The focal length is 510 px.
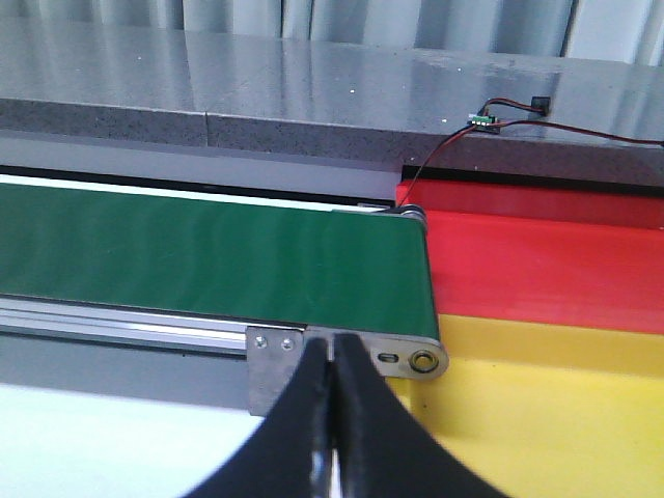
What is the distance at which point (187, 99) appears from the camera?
60.2 cm

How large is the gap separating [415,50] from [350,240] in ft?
2.524

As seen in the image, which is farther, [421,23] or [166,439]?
[421,23]

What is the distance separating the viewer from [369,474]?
0.213ft

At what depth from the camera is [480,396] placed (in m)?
0.340

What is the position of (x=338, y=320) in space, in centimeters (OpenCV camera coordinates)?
(0.6, 4.8, 29.7)

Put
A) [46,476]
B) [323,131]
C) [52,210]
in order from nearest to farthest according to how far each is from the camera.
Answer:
[46,476]
[52,210]
[323,131]

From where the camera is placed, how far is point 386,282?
0.334 meters

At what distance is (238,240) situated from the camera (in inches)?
14.70

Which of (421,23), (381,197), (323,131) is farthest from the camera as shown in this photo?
(421,23)

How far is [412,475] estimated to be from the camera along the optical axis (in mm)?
64

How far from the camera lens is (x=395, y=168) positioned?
0.570m

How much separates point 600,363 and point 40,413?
371 mm

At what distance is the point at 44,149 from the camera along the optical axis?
2.005 ft

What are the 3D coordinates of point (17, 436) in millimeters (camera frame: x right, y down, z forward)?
(-182, 116, 300)

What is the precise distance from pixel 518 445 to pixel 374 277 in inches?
5.18

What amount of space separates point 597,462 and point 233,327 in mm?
224

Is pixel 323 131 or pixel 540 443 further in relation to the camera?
pixel 323 131

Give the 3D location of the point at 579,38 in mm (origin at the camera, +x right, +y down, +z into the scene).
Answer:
(528, -417, 1085)

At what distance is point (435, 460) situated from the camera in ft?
0.223

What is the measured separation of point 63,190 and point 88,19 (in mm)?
896

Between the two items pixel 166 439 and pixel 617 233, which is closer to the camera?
pixel 166 439

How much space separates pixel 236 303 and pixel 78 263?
0.374ft
